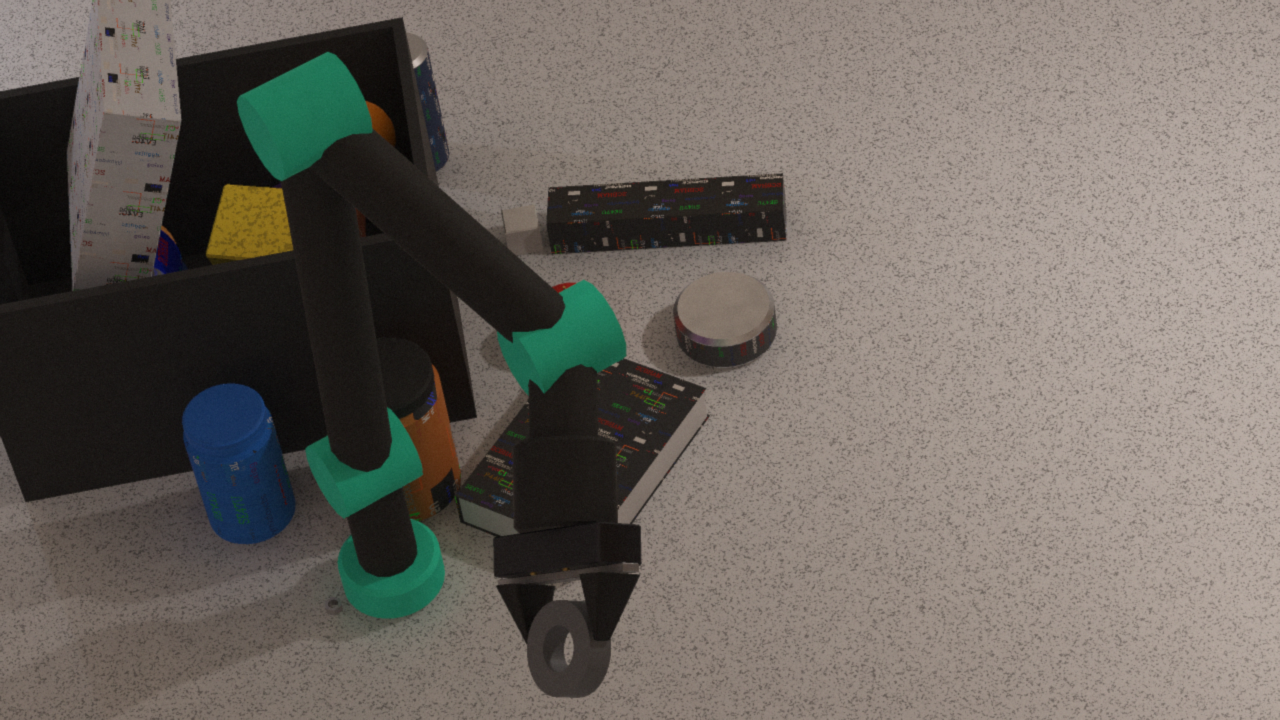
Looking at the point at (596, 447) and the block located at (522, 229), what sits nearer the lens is the point at (596, 447).
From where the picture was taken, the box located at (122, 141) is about 2.55 m away.
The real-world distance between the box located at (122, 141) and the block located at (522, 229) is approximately 0.43 m.
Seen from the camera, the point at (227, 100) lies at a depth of 2.80 m.
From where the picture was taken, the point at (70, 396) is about 2.67 m away.
